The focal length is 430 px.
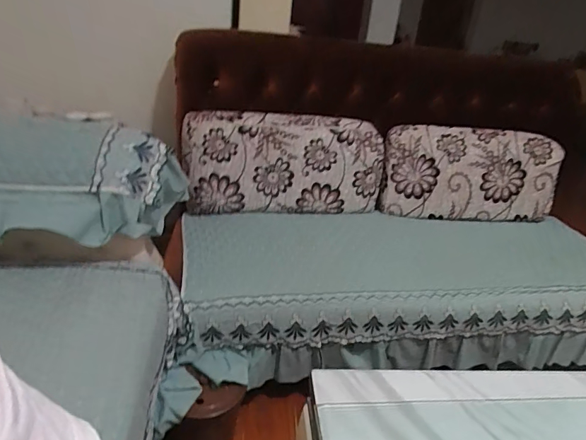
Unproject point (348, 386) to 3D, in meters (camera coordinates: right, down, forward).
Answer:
(0.102, 0.305, 0.781)

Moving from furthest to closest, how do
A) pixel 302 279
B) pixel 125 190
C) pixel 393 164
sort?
1. pixel 393 164
2. pixel 302 279
3. pixel 125 190

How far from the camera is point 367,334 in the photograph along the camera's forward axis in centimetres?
118.0

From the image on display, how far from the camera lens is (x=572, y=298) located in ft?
4.130

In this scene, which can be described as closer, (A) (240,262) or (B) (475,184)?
(A) (240,262)

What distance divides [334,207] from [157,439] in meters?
0.929

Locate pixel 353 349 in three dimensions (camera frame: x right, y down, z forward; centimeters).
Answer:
(17.1, 36.6, 120.2)

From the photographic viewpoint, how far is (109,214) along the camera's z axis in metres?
1.024

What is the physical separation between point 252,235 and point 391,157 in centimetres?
58.5

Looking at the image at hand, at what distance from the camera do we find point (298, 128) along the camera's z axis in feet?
4.849

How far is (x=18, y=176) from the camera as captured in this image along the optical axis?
100.1 cm

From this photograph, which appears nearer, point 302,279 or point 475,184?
point 302,279

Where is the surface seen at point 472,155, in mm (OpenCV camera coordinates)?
(658, -235, 1563)

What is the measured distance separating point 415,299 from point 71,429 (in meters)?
1.026

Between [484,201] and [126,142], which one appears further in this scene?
[484,201]

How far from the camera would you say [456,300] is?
3.952 ft

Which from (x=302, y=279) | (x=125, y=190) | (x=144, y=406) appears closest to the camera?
(x=144, y=406)

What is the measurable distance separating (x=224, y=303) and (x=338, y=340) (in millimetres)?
334

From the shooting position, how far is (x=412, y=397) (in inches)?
29.89

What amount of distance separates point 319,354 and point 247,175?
64.8cm

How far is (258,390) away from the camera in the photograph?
1.258 metres

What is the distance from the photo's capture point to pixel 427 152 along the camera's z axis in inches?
60.42

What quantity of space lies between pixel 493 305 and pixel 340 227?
1.763 feet
